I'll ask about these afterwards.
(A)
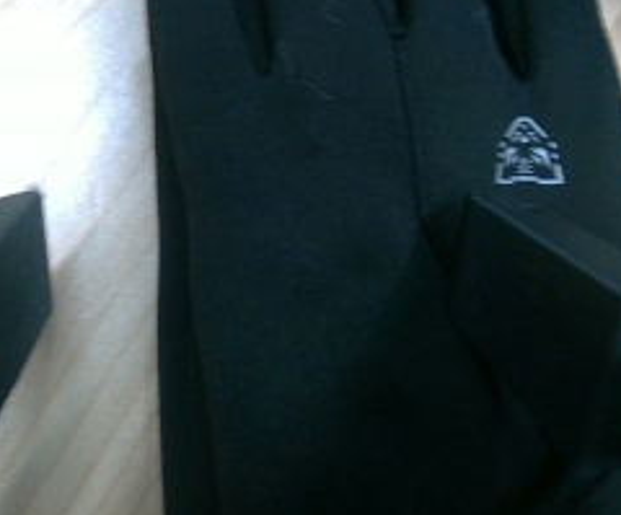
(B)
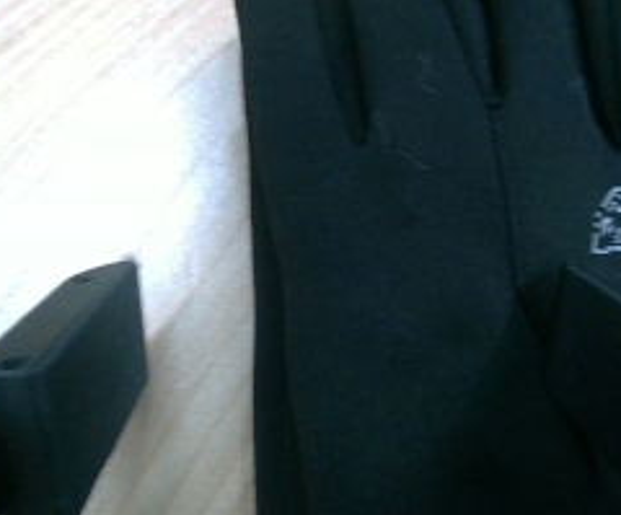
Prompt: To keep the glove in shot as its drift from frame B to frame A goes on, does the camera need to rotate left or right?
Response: left

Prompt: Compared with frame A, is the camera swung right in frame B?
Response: no

